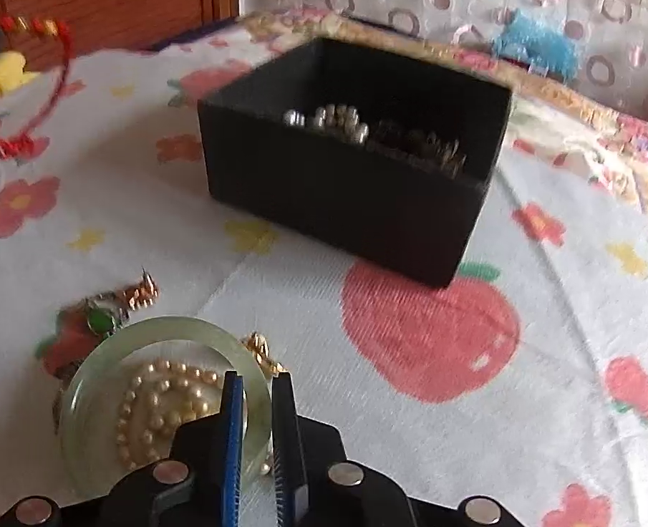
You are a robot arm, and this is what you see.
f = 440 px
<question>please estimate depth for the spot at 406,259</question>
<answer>approximately 18.3cm</answer>
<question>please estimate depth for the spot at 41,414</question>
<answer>approximately 12.9cm</answer>
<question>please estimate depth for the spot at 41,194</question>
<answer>approximately 21.5cm</answer>
